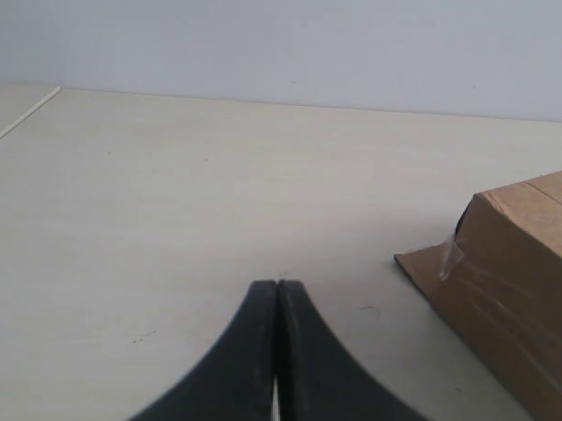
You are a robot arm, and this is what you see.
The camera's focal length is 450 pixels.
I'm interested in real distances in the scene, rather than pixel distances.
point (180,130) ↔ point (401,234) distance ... 30.5 cm
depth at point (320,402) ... 6.7 cm
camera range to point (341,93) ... 64.6 cm
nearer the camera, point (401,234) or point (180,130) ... point (401,234)
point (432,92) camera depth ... 64.4 cm
